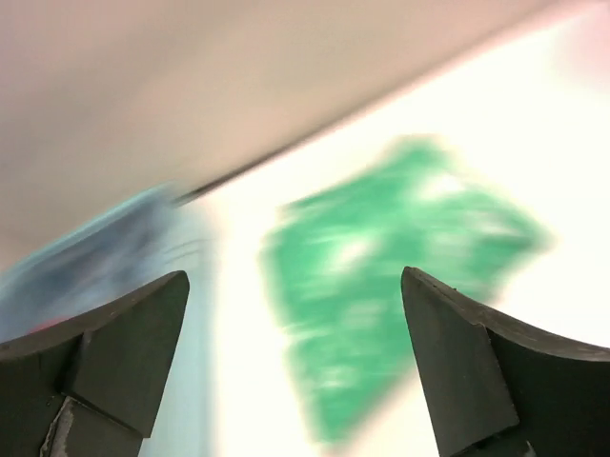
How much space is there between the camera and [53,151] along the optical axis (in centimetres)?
58.2

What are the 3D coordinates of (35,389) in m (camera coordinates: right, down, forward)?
(-0.050, 0.029, 0.068)

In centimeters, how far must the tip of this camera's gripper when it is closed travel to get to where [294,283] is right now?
32.3

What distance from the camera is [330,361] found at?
1.267 ft

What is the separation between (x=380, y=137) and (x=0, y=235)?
0.71 metres

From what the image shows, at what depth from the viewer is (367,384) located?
356 millimetres

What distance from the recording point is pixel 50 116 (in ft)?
1.76

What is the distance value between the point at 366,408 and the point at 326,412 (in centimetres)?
4.6

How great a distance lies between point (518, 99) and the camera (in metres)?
0.48

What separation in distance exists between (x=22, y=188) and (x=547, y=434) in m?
0.77

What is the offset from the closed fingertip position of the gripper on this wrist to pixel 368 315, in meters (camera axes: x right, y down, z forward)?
(0.069, 0.069, 0.244)

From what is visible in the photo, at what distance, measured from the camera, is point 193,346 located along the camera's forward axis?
484 millimetres

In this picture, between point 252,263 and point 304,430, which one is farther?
point 252,263

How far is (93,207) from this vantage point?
678 millimetres

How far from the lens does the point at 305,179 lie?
59.7 centimetres

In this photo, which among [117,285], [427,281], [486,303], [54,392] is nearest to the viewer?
[54,392]

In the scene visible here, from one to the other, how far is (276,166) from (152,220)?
221 mm

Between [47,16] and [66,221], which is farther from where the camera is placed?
[66,221]

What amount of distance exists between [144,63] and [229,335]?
0.38 m

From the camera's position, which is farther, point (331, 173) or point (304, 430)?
point (331, 173)

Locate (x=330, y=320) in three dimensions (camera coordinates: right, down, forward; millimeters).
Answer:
(26, 98, 415)

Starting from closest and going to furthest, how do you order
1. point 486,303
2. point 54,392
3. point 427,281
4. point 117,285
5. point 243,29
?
1. point 54,392
2. point 427,281
3. point 486,303
4. point 243,29
5. point 117,285

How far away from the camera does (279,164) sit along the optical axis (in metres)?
0.65

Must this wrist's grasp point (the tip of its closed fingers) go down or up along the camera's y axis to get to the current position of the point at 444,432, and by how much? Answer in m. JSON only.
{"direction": "down", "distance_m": 0.039}

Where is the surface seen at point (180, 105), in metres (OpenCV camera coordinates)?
(-0.188, -0.188, 0.558)

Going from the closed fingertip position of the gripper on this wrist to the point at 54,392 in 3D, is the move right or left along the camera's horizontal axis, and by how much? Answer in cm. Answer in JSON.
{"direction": "left", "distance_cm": 4.4}

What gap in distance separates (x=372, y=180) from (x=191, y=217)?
13.90 inches
